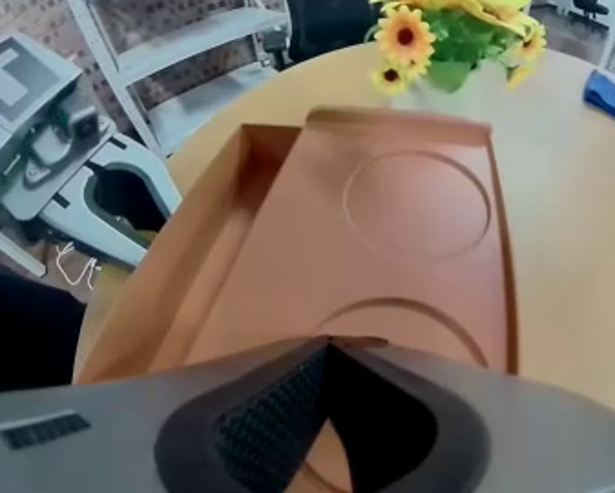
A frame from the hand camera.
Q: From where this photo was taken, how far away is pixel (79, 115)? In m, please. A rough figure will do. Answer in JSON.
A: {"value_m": 0.14}
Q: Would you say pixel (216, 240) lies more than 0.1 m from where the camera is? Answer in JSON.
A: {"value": true}
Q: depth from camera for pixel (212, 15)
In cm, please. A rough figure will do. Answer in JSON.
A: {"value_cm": 136}
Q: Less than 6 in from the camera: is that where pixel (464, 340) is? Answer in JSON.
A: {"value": true}
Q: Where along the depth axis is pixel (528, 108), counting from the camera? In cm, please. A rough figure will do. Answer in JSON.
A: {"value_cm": 25}
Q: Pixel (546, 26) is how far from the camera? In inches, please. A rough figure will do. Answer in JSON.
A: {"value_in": 83}
